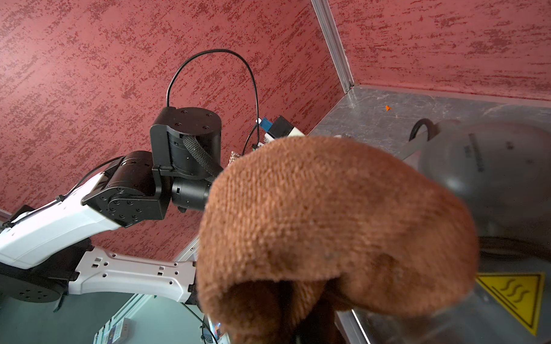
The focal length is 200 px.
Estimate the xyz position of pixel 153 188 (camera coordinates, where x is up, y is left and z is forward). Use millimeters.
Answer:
(-19, 148, 250)

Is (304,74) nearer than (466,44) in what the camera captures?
No

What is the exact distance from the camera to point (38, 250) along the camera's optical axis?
0.895ft

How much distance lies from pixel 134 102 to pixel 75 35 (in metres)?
0.158

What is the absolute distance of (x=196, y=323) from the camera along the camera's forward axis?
1.802 feet

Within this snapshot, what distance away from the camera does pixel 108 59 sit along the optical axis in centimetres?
49.1

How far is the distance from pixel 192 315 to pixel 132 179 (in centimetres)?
49.9

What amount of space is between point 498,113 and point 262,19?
2.099ft

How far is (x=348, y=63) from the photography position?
0.784 metres

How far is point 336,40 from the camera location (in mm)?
733

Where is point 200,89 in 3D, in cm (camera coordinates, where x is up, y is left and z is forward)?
(22.7, 22.3, 60.7)

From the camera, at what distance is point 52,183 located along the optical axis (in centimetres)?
52.5

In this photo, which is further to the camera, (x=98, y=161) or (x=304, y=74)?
(x=304, y=74)

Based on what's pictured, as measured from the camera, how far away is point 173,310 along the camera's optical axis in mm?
622

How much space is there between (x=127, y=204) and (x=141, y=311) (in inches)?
26.52

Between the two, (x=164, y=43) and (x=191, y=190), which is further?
(x=164, y=43)

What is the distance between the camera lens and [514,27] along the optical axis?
0.384 metres
